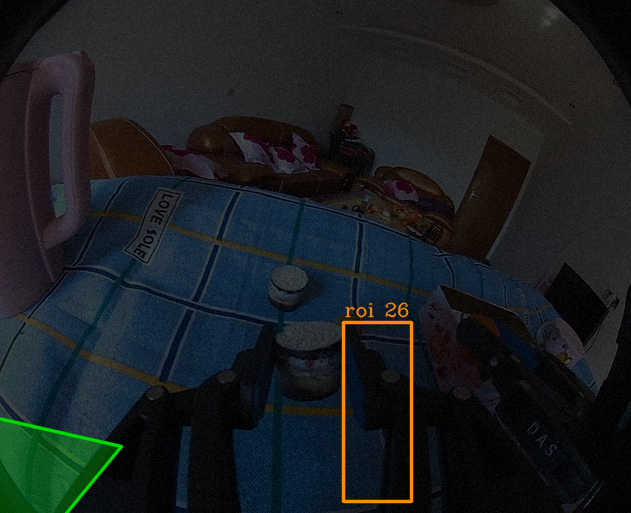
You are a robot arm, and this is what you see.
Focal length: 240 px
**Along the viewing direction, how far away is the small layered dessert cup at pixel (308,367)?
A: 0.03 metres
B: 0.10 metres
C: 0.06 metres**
B

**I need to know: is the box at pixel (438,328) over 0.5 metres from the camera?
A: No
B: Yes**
A

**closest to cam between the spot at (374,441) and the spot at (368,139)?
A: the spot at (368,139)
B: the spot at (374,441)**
B

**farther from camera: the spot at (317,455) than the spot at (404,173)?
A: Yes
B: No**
B

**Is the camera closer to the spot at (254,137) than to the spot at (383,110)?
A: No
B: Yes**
B

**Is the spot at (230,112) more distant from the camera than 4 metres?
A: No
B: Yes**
A

